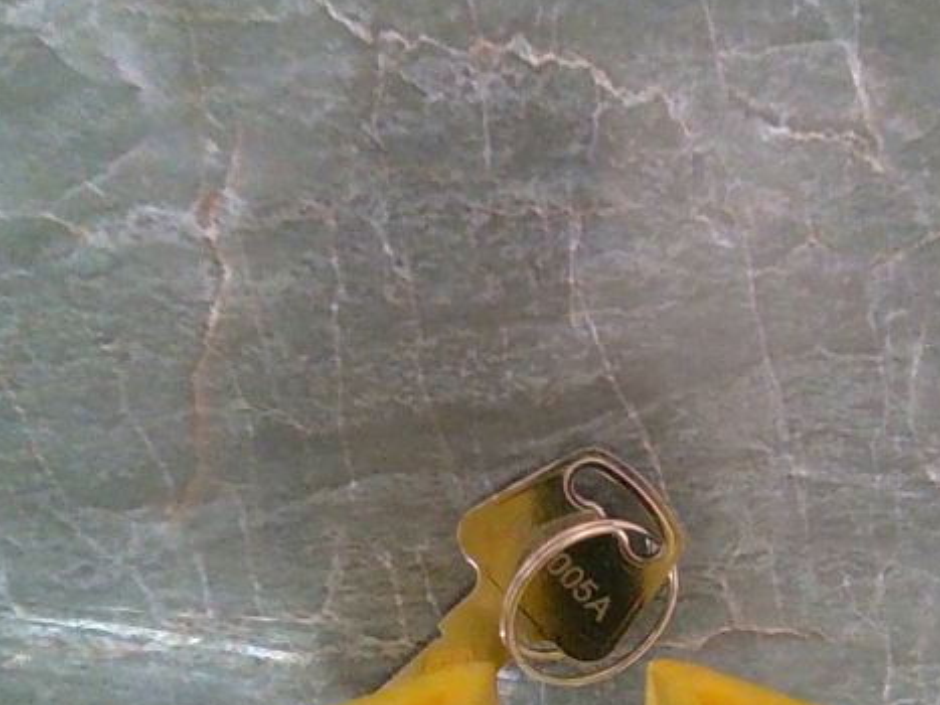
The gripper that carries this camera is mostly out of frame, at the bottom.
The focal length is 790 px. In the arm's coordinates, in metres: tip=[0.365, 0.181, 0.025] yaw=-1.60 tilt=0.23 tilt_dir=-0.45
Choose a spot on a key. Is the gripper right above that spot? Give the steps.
Key: at (574, 560)
Spot straight below the gripper: (569, 666)
Error right in the image ≈ 0.000 m
Error up in the image ≈ 0.016 m
Image right, in the arm's axes = (cos(yaw), sin(yaw)) = (cos(-1.60), sin(-1.60)) = (-0.029, -1.000)
Image up, in the arm's axes = (-sin(yaw), cos(yaw)) = (1.000, -0.029)
Move = error right × image right + error up × image up = 0.000 × (-0.029, -1.000) + 0.016 × (1.000, -0.029) = (0.016, 0.000) m
Goal = tip + move = (0.365, 0.181) + (0.016, 0.000) = (0.381, 0.181) m
Length of the move = √(0.016² + 0.000²) = 0.016 m
Lined up (within 0.02 m)? 0.016 < 0.02, so yes
